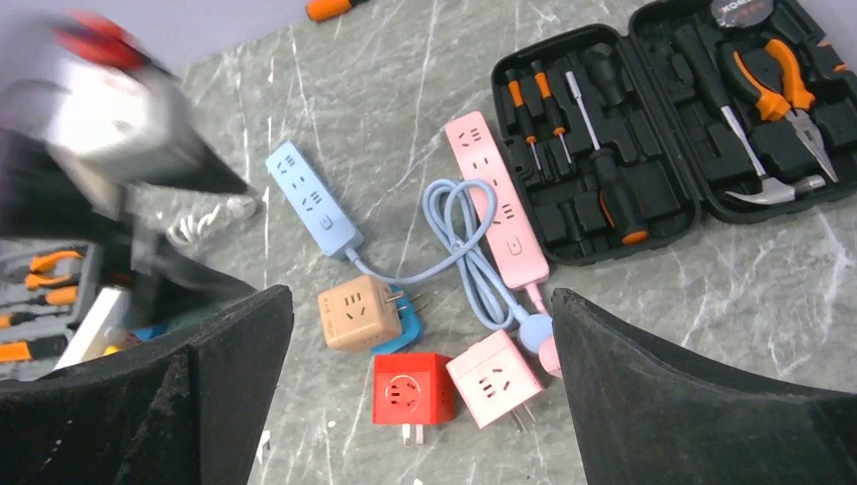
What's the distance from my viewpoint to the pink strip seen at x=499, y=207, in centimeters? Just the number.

44.0

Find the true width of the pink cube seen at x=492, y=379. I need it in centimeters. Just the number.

6.0

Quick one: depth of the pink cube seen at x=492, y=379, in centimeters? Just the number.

35.9

